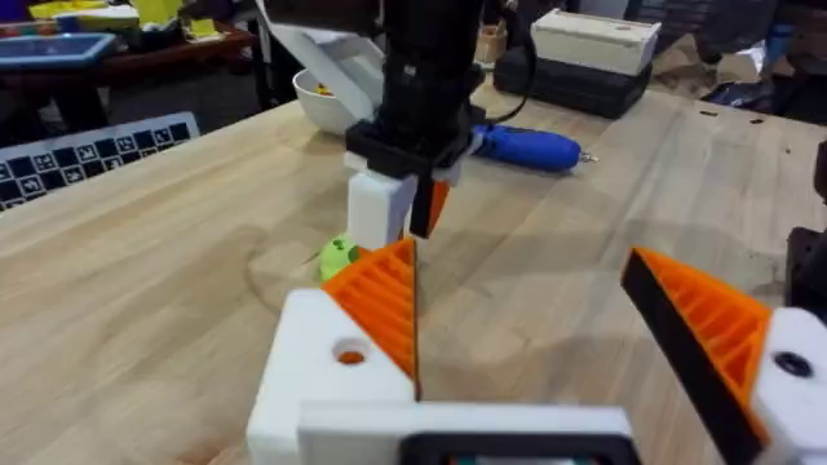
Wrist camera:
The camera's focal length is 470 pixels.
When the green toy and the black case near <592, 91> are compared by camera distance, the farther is the black case.
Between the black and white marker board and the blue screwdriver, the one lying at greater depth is the black and white marker board.
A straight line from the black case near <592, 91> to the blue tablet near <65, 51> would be 1291mm long.
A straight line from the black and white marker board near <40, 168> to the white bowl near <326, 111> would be 1036mm long.
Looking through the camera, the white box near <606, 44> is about 766mm away.
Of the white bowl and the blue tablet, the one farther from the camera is the blue tablet.
